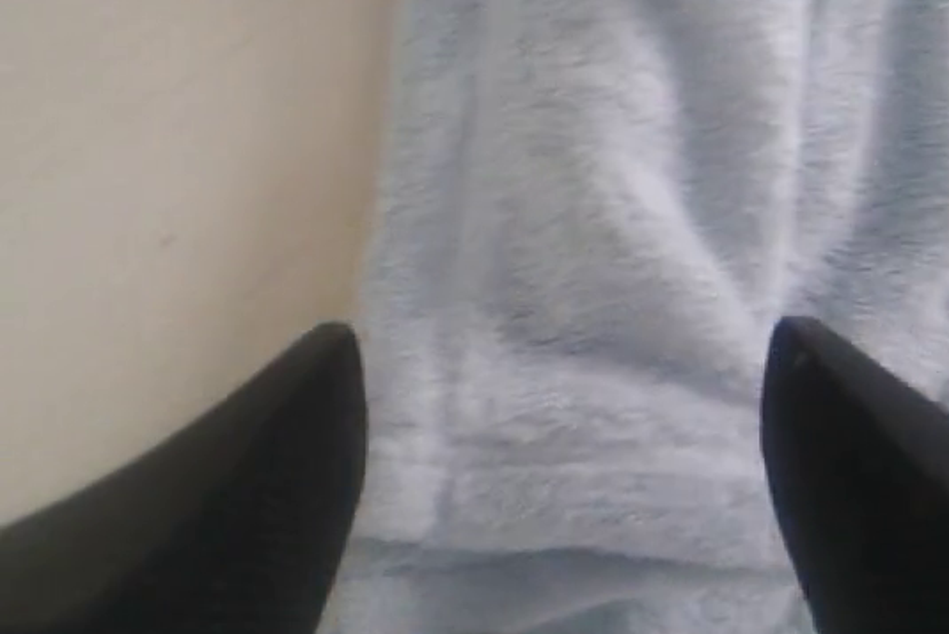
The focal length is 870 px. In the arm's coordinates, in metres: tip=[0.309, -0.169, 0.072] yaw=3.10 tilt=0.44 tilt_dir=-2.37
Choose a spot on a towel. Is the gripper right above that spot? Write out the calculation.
Towel: at (619, 160)
Spot straight below the gripper: (471, 327)
Error right in the picture: about 0.029 m
Error up in the picture: about 0.036 m
Picture right, in the arm's axes = (cos(yaw), sin(yaw)) = (cos(3.10), sin(3.10)) = (-0.999, 0.042)
Picture up, in the arm's axes = (-sin(yaw), cos(yaw)) = (-0.042, -0.999)
Move = error right * picture right + error up * picture up = 0.029 * (-0.999, 0.042) + 0.036 * (-0.042, -0.999) = (-0.030, -0.035) m
New position = tip + move = (0.309, -0.169) + (-0.030, -0.035) = (0.279, -0.204) m
Length of the move = sqrt((-0.030)^2 + (-0.035)^2) = 0.046 m
Lined up (within 0.02 m)? 0.046 >= 0.02, so no
